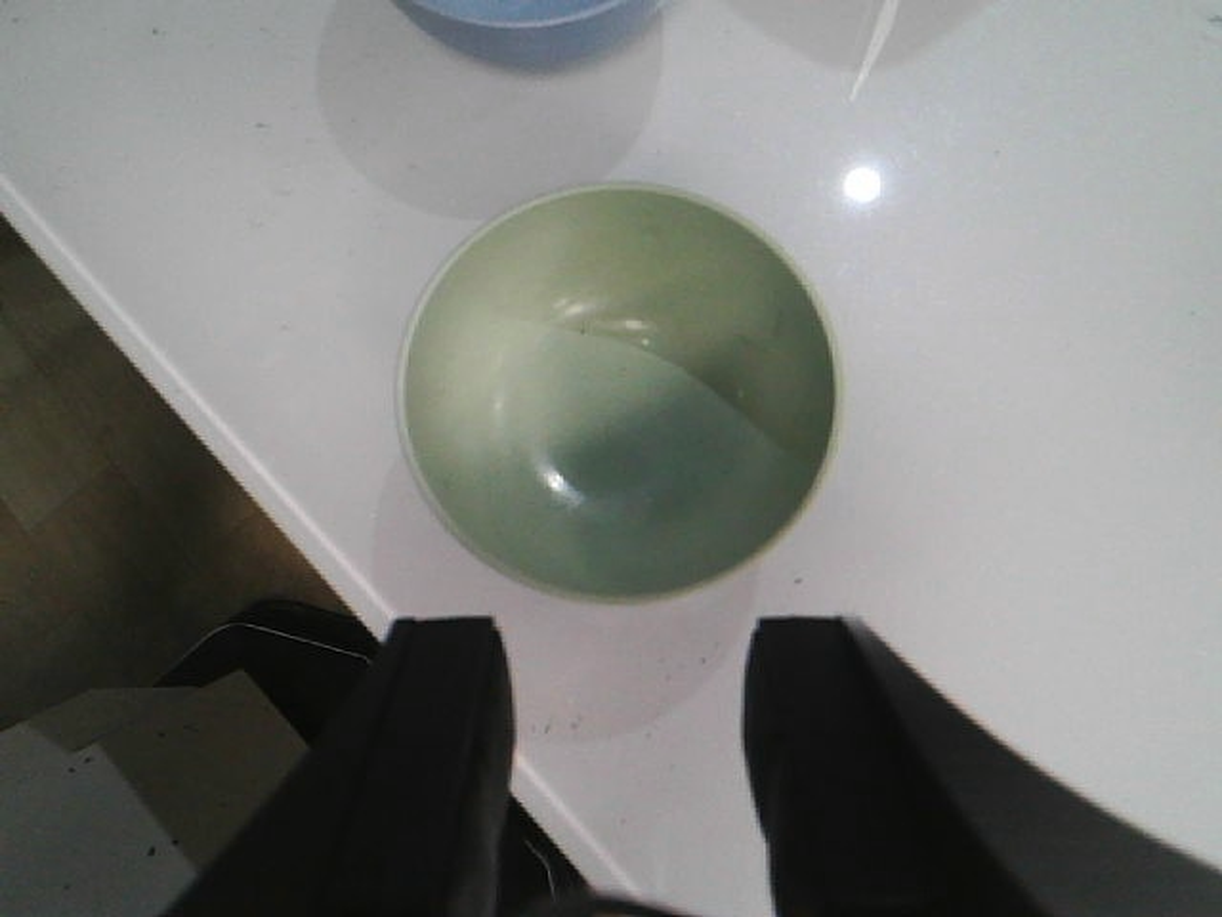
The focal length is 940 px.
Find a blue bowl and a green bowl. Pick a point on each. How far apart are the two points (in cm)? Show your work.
Blue bowl: at (516, 33), depth ≈ 31.3 cm
Green bowl: at (617, 377), depth ≈ 32.4 cm
Difference across the image ≈ 11.8 cm
Depth difference = 32.4 - 31.3 = 1.1 cm
Straight-line distance = sqrt(difference across the image^2 + depth difference^2) = sqrt(11.8^2 + 1.1^2) = 11.9 cm
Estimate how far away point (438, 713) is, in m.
0.091
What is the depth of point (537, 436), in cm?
31.7
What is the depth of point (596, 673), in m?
0.316
